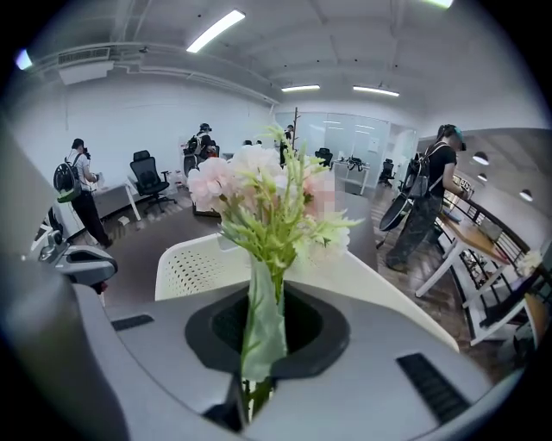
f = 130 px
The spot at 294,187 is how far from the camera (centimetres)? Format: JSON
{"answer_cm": 9.5}
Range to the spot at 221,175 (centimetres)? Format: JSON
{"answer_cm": 9.4}
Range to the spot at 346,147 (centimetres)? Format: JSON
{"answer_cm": 379.5}
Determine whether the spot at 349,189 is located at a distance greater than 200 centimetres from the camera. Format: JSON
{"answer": true}
